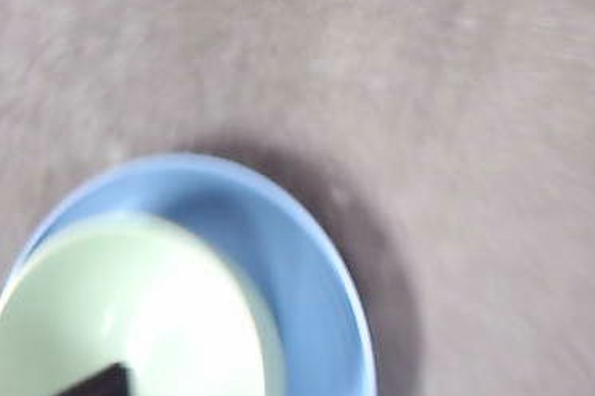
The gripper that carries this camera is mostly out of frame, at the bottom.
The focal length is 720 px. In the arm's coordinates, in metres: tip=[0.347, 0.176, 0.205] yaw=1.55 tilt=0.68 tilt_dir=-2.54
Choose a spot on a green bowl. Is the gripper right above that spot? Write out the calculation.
Green bowl: pixel (130, 292)
Spot straight below the gripper: (557, 357)
Error right in the image ≈ -0.183 m
Error up in the image ≈ 0.024 m
Image right, in the arm's axes = (cos(yaw), sin(yaw)) = (cos(1.55), sin(1.55)) = (0.021, 1.000)
Image up, in the arm's axes = (-sin(yaw), cos(yaw)) = (-1.000, 0.021)
Move = error right · image right + error up · image up = -0.183 · (0.021, 1.000) + 0.024 · (-1.000, 0.021) = (-0.028, -0.182) m
Target = tip + move = (0.347, 0.176) + (-0.028, -0.182) = (0.319, -0.006) m
Length of the move = √((-0.028)² + (-0.182)²) = 0.184 m
Lined up (within 0.02 m)? 0.184 ≥ 0.02, so no
